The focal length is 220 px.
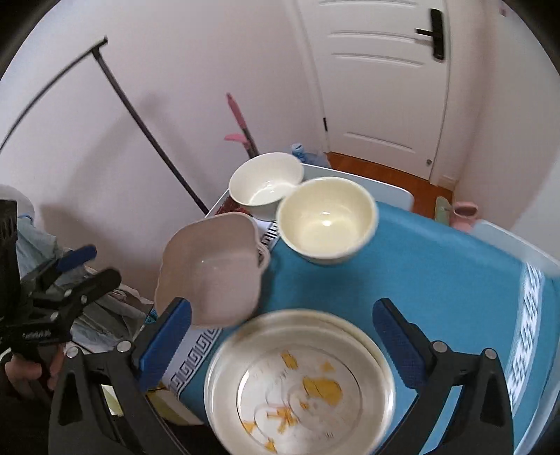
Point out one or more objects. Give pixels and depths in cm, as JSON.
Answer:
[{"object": "pink bowl", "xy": [210, 270], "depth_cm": 30.3}, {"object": "white door", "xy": [382, 77], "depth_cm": 75.6}, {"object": "cream bowl", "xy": [327, 219], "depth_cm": 28.3}, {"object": "white bowl", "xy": [266, 182], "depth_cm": 33.8}]

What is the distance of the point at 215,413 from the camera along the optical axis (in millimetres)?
161

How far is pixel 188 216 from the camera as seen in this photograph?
820 mm

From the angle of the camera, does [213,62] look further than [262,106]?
No

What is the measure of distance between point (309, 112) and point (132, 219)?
1.11 m

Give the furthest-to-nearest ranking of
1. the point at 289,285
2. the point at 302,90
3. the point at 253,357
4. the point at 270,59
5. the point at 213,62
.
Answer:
the point at 302,90, the point at 270,59, the point at 213,62, the point at 289,285, the point at 253,357

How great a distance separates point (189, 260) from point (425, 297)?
0.32m

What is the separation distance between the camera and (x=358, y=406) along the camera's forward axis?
148 millimetres

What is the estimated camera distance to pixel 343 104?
1043 millimetres

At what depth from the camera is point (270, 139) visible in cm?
100.2

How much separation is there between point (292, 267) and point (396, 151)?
3.995 ft

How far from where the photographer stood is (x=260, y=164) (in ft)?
1.06

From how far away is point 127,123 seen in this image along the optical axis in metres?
0.47

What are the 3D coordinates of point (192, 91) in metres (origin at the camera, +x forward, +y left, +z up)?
(0.578, 0.302, 0.510)

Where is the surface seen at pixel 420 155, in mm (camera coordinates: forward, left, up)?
(1001, -829, 484)

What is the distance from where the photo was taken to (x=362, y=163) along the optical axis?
1.32 metres

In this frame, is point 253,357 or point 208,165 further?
point 208,165

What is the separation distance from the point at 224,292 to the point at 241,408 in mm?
154
